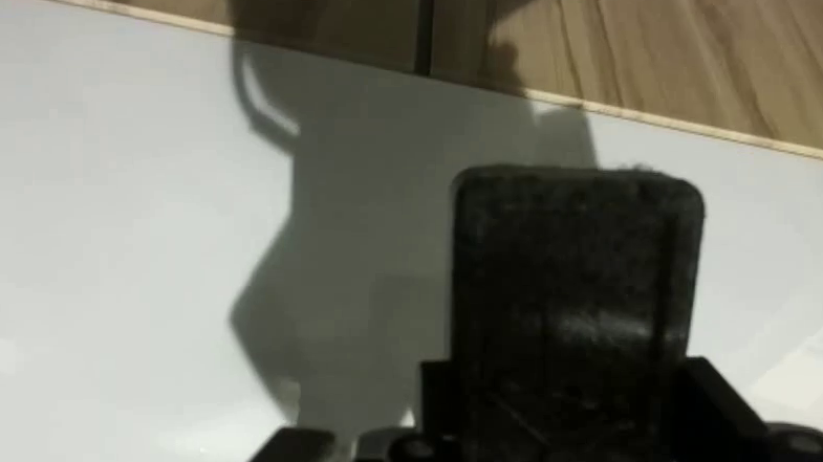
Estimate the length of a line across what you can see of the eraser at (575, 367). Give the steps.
Actual size ≈ 4.7 cm
Endpoints: (450, 354), (674, 378)
Size in pixels = √((674 − 450)² + (378 − 354)²) = 225 px
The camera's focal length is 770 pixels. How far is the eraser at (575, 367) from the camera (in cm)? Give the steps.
Depth = focal length × actual size ÷ size in pixels = 770 × 4.7 ÷ 225 = 16.1 cm
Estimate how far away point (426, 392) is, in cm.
14.5
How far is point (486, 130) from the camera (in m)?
0.475
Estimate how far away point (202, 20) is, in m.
0.470
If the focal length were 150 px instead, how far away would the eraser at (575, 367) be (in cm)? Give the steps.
Depth = focal length × actual size ÷ size in pixels = 150 × 4.7 ÷ 225 = 3.1 cm
